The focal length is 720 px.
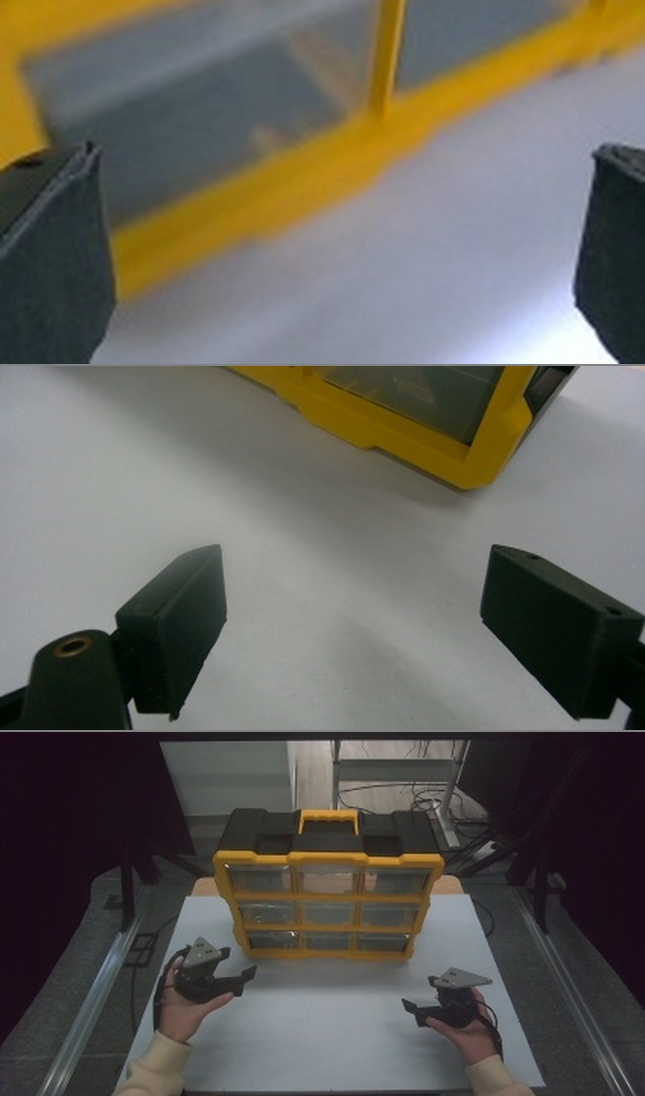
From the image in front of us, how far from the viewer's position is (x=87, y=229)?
10.6 cm

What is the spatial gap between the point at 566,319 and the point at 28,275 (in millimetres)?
207

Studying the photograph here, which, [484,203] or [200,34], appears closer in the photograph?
[200,34]

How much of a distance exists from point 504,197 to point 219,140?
0.385 ft

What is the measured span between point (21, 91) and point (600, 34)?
248mm

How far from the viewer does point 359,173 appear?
27.4 cm

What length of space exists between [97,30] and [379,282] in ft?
0.433

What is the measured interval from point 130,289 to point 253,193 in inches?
2.09

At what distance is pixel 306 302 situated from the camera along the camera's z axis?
25.0 cm

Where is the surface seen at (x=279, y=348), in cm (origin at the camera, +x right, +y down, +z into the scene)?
(-1.5, 5.6, 23.7)

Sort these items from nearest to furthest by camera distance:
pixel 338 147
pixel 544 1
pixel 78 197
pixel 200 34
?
pixel 78 197 → pixel 200 34 → pixel 338 147 → pixel 544 1

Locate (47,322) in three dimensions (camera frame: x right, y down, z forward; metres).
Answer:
(-0.036, 0.018, 0.090)

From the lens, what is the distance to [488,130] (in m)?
0.309

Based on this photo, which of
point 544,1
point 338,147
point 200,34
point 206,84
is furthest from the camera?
point 544,1

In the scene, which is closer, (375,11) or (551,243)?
(375,11)

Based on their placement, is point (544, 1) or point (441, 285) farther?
point (544, 1)

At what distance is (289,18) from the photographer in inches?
8.13

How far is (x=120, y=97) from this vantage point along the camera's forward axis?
0.198 m

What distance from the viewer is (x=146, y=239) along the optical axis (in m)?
0.235

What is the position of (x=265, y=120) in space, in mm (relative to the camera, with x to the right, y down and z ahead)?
(-19, -20, 245)

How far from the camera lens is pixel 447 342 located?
0.241m

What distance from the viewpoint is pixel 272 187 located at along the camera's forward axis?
25.4cm
